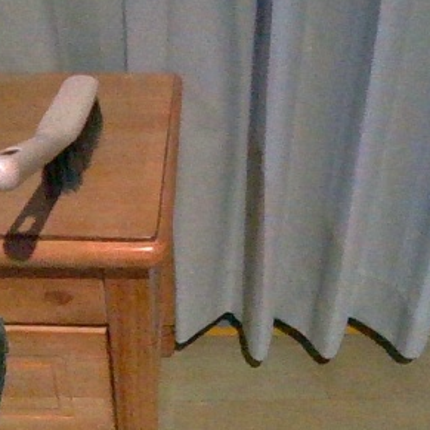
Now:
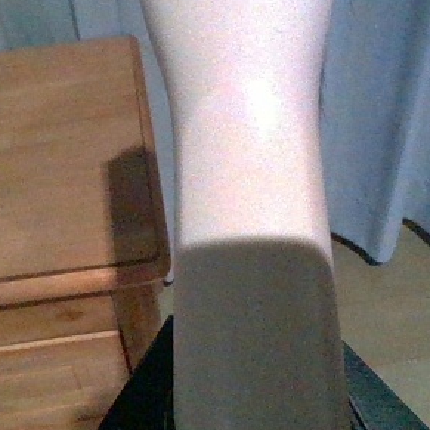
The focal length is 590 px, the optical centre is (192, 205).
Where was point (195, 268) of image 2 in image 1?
moved
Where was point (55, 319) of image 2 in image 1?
[42, 299]
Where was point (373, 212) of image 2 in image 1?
[404, 296]
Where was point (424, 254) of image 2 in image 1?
out of view
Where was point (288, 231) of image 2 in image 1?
out of view
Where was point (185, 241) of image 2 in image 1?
moved
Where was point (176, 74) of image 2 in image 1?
moved
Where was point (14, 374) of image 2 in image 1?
out of view
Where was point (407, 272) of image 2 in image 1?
out of view
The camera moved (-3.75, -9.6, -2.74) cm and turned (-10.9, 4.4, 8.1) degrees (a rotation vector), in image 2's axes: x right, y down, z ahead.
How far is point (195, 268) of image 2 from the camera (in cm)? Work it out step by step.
Match in image 1: it moved, so can't triangulate
Depth ≈ 8.1 cm
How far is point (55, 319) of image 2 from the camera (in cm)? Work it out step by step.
Match in image 1: (42, 299)
Lens distortion: small
Corrected for the turn = (42, 299) rotated by (10.9, -4.4, -8.1) degrees = (3, 211)
Parallax in y = 211 - 319 = -108 px
Pixels from centre = 211 - 205 = 6 px
Depth = (focal length × move down - pixels from centre × move ahead) / parallax = (590 × (-9.6) - 6 × (-2.74)) / (-108) = (-5664 - (-16.44)) / (-108) = -5647.56 / (-108) = 52.3 cm
